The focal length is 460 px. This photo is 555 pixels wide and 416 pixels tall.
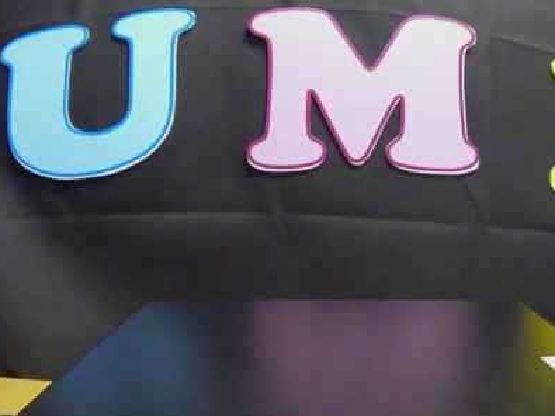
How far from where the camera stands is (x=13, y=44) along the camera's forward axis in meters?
0.636

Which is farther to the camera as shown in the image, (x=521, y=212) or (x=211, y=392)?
(x=521, y=212)

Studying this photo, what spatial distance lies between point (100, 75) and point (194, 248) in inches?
13.56

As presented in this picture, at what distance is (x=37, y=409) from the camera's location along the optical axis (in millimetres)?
177

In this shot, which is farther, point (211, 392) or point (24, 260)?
point (24, 260)

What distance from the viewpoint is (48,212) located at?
643mm

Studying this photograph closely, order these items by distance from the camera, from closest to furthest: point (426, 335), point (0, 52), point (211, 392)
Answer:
point (211, 392), point (426, 335), point (0, 52)

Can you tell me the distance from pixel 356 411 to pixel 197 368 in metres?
0.093

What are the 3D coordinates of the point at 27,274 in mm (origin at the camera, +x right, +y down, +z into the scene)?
(-391, 95, 638)

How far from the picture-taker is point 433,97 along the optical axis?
0.674 m

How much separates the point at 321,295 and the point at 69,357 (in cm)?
41.6

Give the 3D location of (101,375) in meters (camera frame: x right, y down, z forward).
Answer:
(-0.097, 0.097, 0.218)

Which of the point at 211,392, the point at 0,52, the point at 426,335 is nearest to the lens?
the point at 211,392

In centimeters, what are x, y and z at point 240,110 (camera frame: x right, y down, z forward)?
(-5.4, -16.6, 66.2)

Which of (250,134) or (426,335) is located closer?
(426,335)

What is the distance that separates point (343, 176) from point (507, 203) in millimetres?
272

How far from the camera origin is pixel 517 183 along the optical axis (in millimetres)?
680

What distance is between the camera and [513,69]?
2.231 ft

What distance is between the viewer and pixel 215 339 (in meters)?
0.274

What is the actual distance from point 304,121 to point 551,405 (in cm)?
56.5

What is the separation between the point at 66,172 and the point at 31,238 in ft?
0.414

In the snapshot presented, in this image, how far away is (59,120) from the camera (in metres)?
0.643

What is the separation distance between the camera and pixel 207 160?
66.0cm
